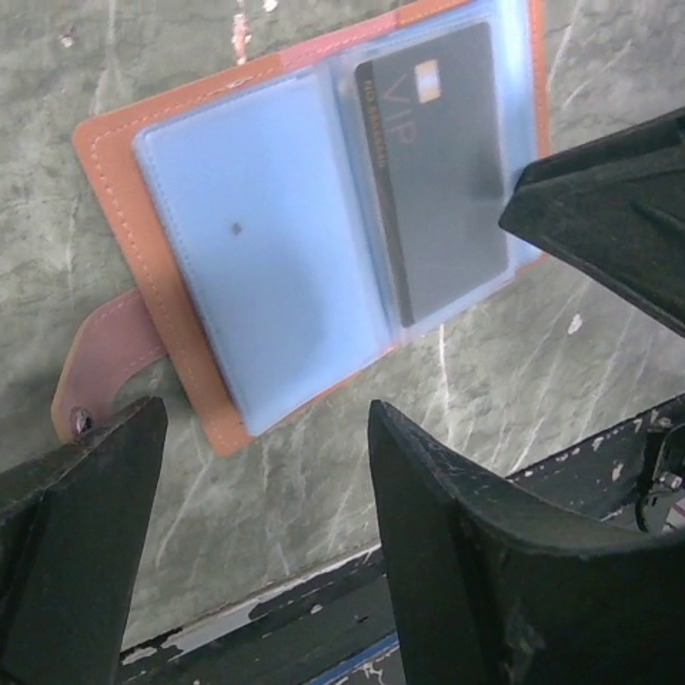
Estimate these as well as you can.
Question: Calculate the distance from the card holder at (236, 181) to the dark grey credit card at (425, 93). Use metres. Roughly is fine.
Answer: Approximately 0.07 m.

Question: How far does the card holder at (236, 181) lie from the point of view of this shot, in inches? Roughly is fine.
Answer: Approximately 6 in.

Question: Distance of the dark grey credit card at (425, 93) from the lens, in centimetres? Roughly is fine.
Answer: It's 17 cm away.

